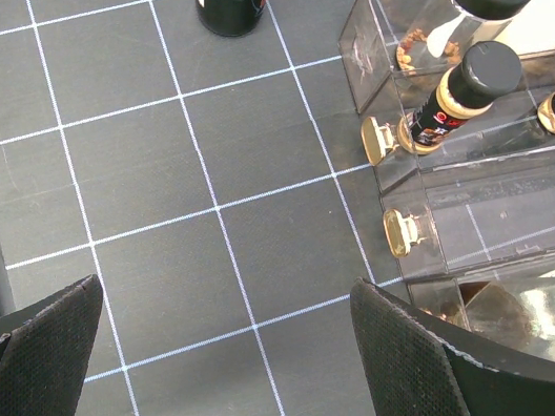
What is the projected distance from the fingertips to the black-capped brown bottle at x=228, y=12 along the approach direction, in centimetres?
29.6 centimetres

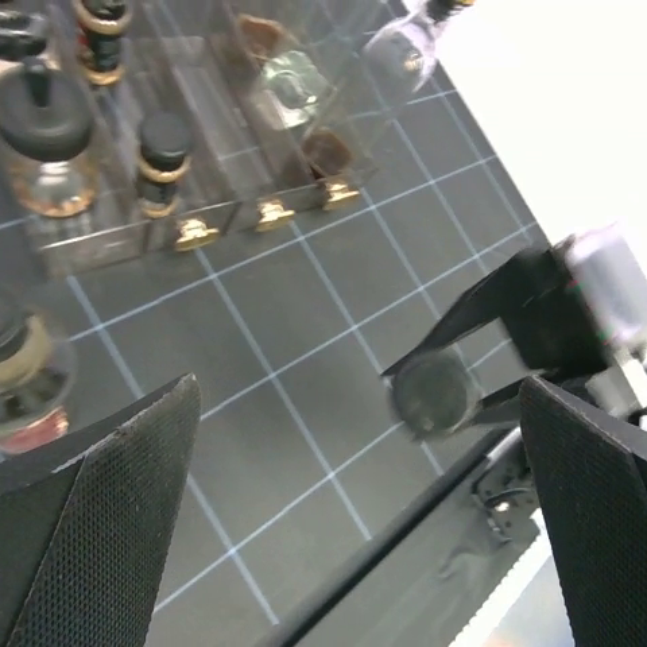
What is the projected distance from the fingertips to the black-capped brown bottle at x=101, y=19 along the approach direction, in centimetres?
38.7 centimetres

